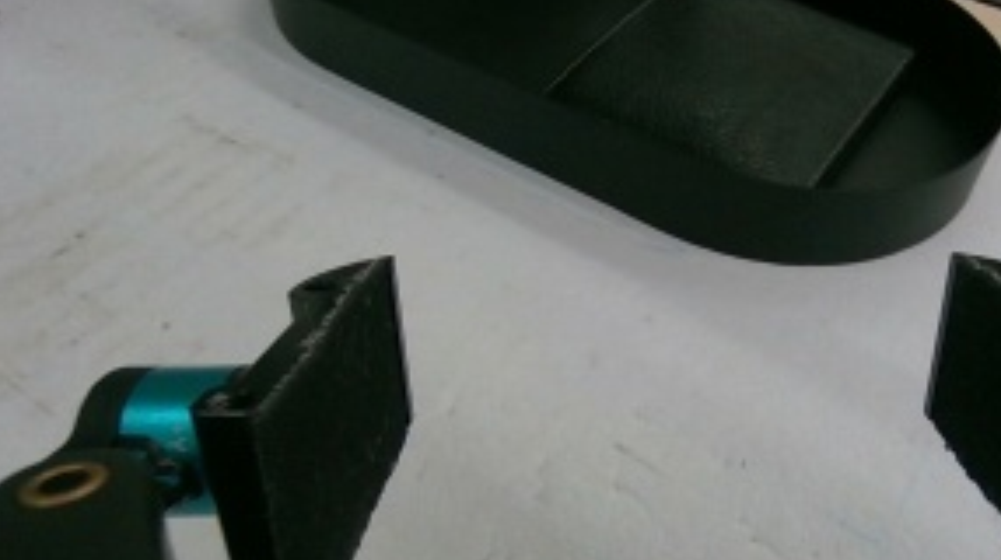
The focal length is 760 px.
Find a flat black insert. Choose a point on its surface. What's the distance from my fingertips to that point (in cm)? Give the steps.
Where the fingertips would meet: pixel (667, 404), depth ≈ 11.2 cm
Flat black insert: pixel (733, 75), depth ≈ 27.3 cm
Forward = object depth - fingertip depth = 27.3 - 11.2 = 16.1 cm
Right of the fingertips ≈ 3.7 cm
Down from the fingertips ≈ -10.7 cm
Straight-line distance = √(forward² + right² + down²) = √(16.1² + 3.7² + (-10.7)²) = 19.7 cm
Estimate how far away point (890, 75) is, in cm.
27.7
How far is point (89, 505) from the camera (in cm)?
6.4
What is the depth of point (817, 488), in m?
0.185
